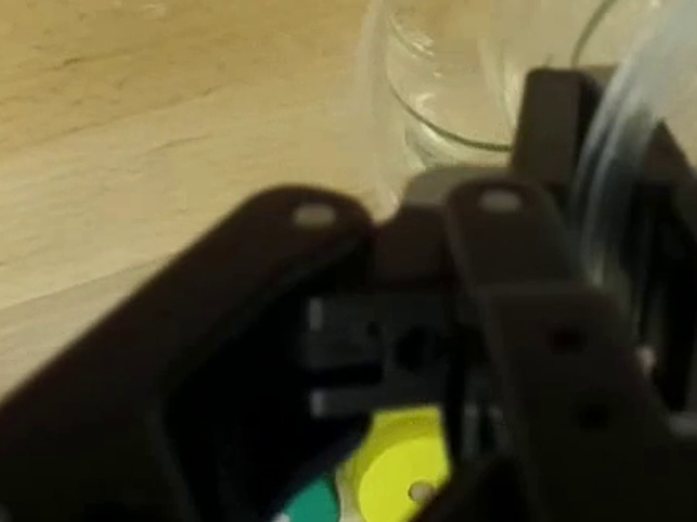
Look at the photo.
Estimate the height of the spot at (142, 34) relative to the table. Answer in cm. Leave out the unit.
0.0

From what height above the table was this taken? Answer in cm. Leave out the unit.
31.4

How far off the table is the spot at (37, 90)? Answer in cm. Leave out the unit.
0.0

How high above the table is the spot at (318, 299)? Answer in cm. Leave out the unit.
20.6

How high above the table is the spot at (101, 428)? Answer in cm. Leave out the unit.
22.9

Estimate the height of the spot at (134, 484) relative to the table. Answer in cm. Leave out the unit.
23.7

